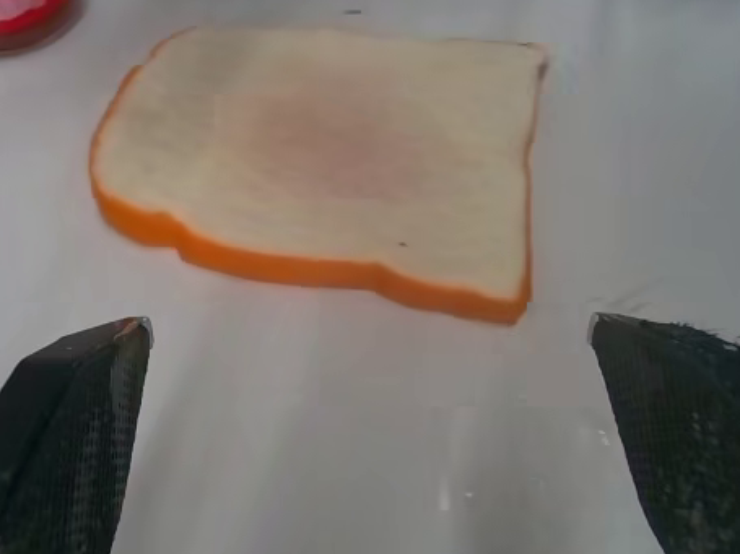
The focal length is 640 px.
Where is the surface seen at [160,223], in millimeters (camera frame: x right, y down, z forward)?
(-61, -15, 183)

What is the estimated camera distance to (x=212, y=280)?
0.183 metres

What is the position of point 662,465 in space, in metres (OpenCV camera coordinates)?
(0.038, 0.024, 0.085)

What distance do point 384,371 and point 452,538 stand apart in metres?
0.044

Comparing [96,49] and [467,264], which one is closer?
[467,264]

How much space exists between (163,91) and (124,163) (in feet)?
0.112

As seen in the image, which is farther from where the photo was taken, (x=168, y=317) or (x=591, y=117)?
(x=591, y=117)

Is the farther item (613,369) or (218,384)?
(218,384)

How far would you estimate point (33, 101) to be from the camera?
22.4cm

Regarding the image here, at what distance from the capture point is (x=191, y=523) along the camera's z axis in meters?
0.145

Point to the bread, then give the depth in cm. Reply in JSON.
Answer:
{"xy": [327, 164], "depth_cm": 20.0}

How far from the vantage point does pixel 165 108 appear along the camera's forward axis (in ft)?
0.682

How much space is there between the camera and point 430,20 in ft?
0.834

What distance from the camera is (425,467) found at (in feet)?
0.511

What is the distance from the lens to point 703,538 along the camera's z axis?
0.077 m

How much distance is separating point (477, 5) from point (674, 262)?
0.132 metres

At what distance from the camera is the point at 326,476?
0.153 meters
